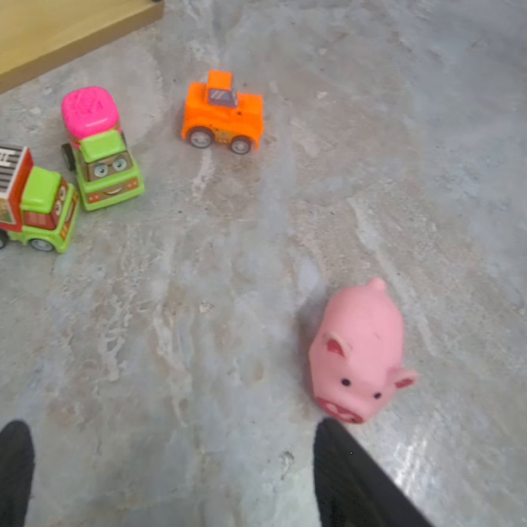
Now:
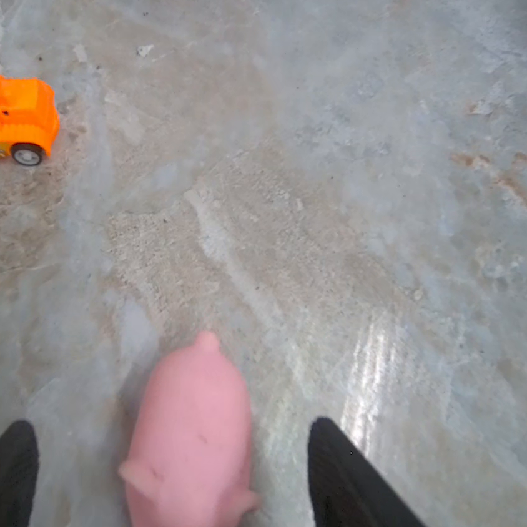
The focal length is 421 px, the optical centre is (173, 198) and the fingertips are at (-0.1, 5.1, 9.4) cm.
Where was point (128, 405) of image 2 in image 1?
[303, 321]
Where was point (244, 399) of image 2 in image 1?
[401, 327]
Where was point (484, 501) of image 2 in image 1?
out of view
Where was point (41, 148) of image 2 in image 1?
[252, 143]
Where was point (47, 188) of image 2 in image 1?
[249, 171]
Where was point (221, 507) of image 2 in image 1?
[388, 376]
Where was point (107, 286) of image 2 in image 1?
[290, 244]
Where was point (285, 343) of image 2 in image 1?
[417, 315]
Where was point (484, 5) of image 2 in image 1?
out of view
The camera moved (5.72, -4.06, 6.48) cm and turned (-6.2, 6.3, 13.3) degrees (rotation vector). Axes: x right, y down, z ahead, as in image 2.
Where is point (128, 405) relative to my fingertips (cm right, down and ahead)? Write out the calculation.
In image 1: (303, 321)
Lens distortion: small
With the camera's turn undone = (303, 321) rotated by (6.2, -6.3, -13.3) degrees = (270, 244)
Disparity in y = 244 - 405 = -161 px
Pixels from centre = 244 - 198 = 46 px
Depth = (focal length · move down - pixels from centre · move ahead) / disparity = (421 · (-4.06) - 46 · 6.48) / (-161) = (-1709.26 - 298.08) / (-161) = -2007.34 / (-161) = 12.5 cm
Right of the camera ≈ -1.3 cm
Down from the camera ≈ 5.7 cm
Offset = (right, down, depth) - fingertips = (-1.3, 5.7, 12.5) - (-0.1, 5.1, 9.4) = (-1.2, 0.6, 3.1) cm
Would closing now pinch that exact spot? no
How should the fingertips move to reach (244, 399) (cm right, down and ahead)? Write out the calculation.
In image 1: (401, 327)
Lens distortion: small
With the camera's turn undone = (401, 327) rotated by (6.2, -6.3, -13.3) degrees = (357, 227)
Disparity in y = 227 - 399 = -172 px
Pixels from centre = 227 - 198 = 29 px
Depth = (focal length · move down - pixels from centre · move ahead) / disparity = (421 · (-4.06) - 29 · 6.48) / (-172) = (-1709.26 - 187.92) / (-172) = -1897.18 / (-172) = 11.0 cm
Right of the camera ≈ 1.9 cm
Down from the camera ≈ 4.9 cm
Offset = (right, down, depth) - fingertips = (1.9, 4.9, 11.0) - (-0.1, 5.1, 9.4) = (2.0, -0.2, 1.6) cm
Would closing now pinch that exact spot? maybe
